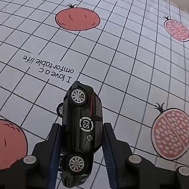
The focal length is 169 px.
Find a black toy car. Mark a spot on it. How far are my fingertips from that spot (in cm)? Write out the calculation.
Where the fingertips would meet: at (79, 129), depth ≈ 13.1 cm
Black toy car: at (81, 132), depth ≈ 10.2 cm
Forward = object depth − fingertip depth = 10.2 − 13.1 = -2.9 cm
Right of the fingertips ≈ 0.1 cm
Down from the fingertips ≈ -0.5 cm
Straight-line distance = √(forward² + right² + down²) = √((-2.9)² + 0.1² + (-0.5)²) = 2.9 cm
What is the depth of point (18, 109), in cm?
17.0
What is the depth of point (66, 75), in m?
0.198
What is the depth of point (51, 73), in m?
0.197
